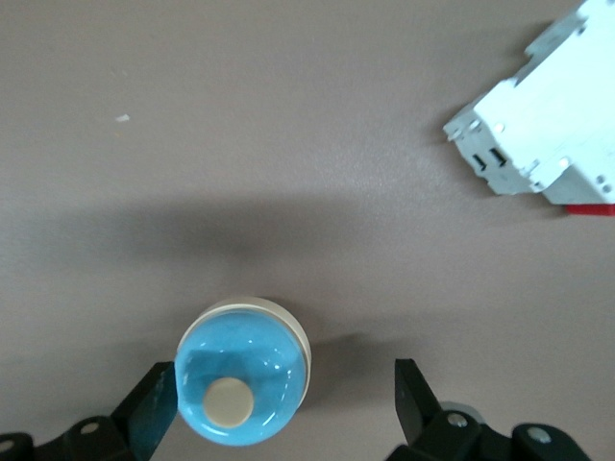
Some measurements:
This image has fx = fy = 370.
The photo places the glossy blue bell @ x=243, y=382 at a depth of 14.5cm.
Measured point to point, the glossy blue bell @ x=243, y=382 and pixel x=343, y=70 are 14.3cm apart.
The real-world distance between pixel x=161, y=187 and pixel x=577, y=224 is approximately 20.0cm.
